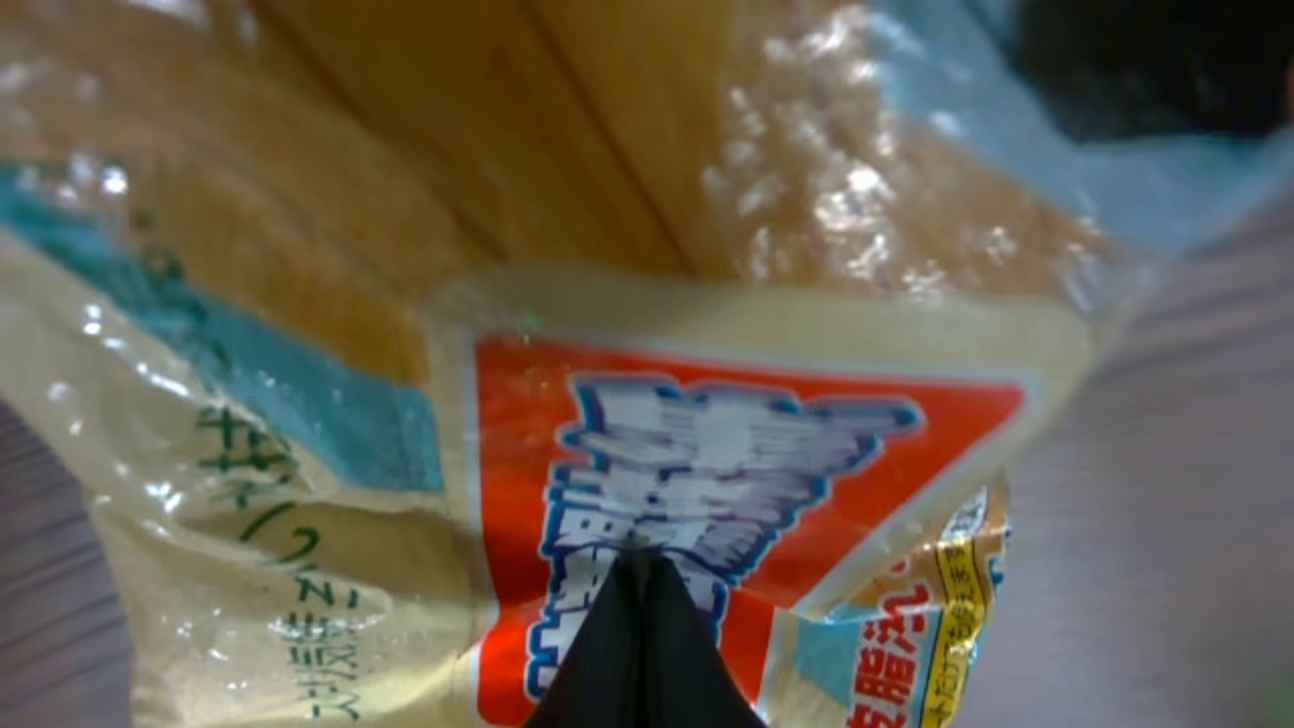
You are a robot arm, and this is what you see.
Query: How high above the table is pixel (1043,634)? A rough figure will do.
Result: 0 cm.
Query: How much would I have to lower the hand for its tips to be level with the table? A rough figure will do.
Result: 2 cm.
